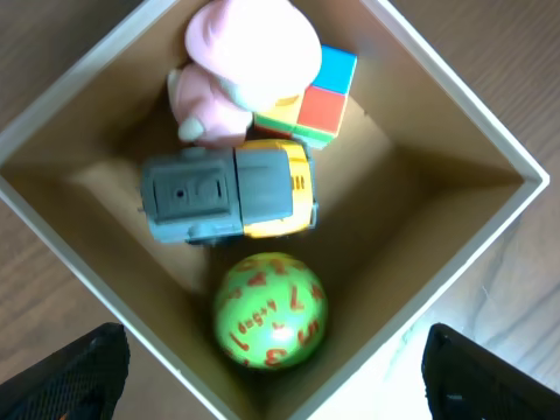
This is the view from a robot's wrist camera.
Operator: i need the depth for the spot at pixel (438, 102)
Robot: The depth of the spot at pixel (438, 102) is 19.4 cm.
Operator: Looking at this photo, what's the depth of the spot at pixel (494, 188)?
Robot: From the lens, the spot at pixel (494, 188) is about 20.9 cm away.
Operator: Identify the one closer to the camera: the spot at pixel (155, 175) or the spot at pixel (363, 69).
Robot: Comparing the spot at pixel (155, 175) and the spot at pixel (363, 69), the smaller distance from the camera belongs to the spot at pixel (155, 175).
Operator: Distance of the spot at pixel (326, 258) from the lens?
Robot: From the viewpoint of this photo, the spot at pixel (326, 258) is 27.1 cm away.
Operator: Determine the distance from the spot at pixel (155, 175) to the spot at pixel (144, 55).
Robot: The spot at pixel (144, 55) lies at a distance from the spot at pixel (155, 175) of about 6.4 cm.
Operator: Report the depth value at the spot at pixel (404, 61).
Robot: In this image, the depth of the spot at pixel (404, 61) is roughly 19.0 cm.
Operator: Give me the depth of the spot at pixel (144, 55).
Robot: Measured from the camera, the spot at pixel (144, 55) is 19.6 cm away.
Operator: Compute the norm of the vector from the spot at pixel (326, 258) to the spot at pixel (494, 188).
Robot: The spot at pixel (326, 258) and the spot at pixel (494, 188) are 11.4 cm apart.
